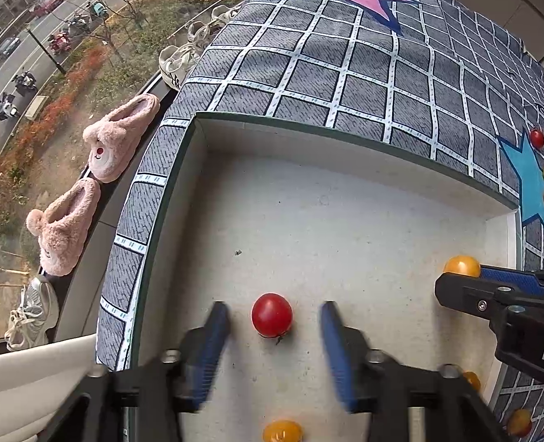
The camera sees the point at column 222, row 162 at a depth of 0.148 meters.
The photo places the point at column 117, row 273 at a depth of 0.137 meters.
In camera coordinates, the point at column 132, row 79 has a depth of 1.339 meters.
The estimated depth of the point at column 151, row 49 from the camera is 1.409 meters.
Relative to the camera, the point at column 341, row 234 sits at a depth of 0.139 meters.
Between the point at column 449, row 86 and the point at column 102, row 181, the lens is nearest to the point at column 449, row 86.
The vector from the point at column 341, row 234 to the point at column 151, row 49 has a length of 2.028 meters.
